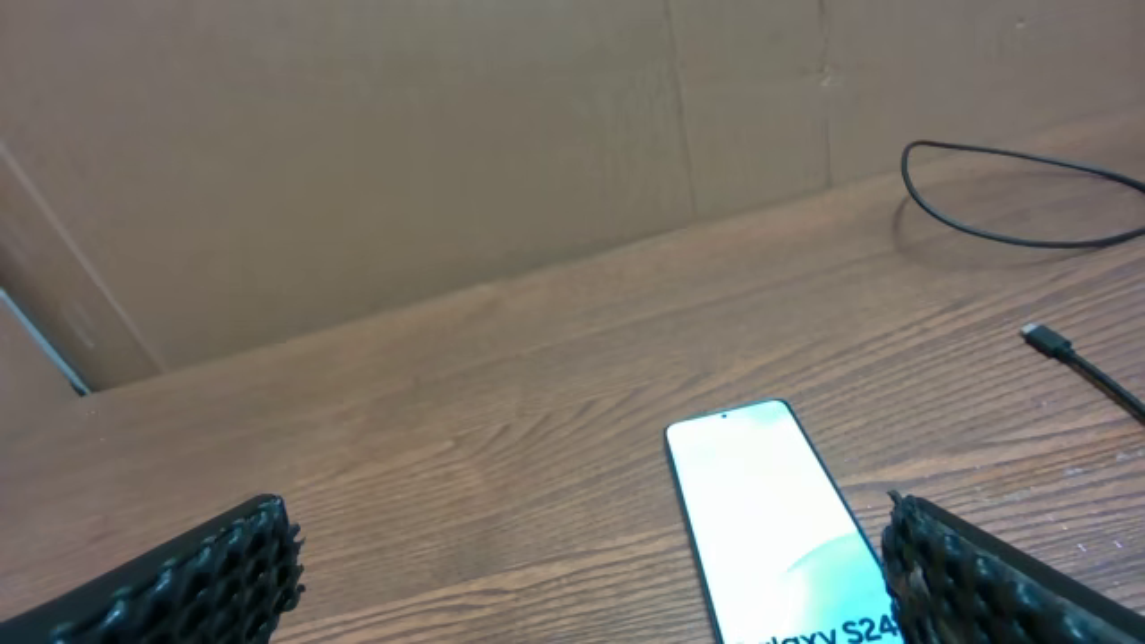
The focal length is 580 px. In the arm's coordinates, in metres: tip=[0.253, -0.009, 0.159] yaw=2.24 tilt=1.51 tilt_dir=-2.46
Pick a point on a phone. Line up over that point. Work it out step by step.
Phone: at (784, 555)
Going straight down, the gripper lands: below the image
Offset right in the image ≈ 0.059 m
Offset up in the image ≈ 0.108 m
Image right, in the arm's axes = (cos(yaw), sin(yaw)) = (cos(2.24), sin(2.24)) = (-0.620, 0.784)
Image up, in the arm's axes = (-sin(yaw), cos(yaw)) = (-0.784, -0.620)
Move = offset right × image right + offset up × image up = 0.059 × (-0.620, 0.784) + 0.108 × (-0.784, -0.620) = (-0.121, -0.021) m
Target = tip + move = (0.253, -0.009) + (-0.121, -0.021) = (0.132, -0.030) m
Length of the move = √((-0.121)² + (-0.021)²) = 0.123 m
Lined up before the move (within 0.02 m)? 0.123 ≥ 0.02, so no
